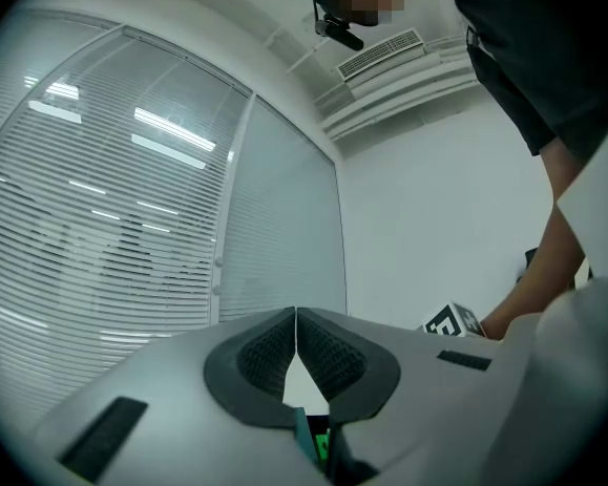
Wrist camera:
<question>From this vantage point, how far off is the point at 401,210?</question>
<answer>135 centimetres</answer>
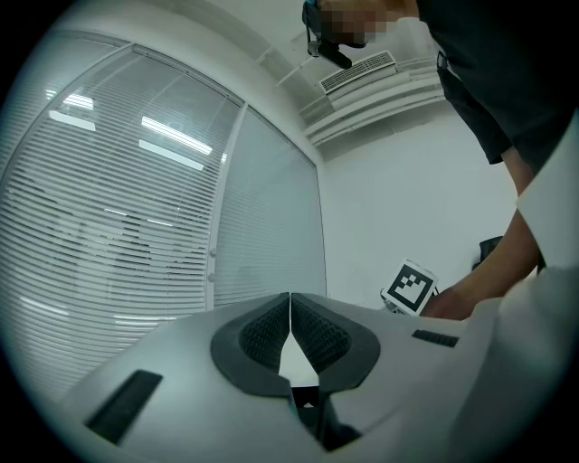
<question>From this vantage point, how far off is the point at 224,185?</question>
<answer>67 centimetres</answer>
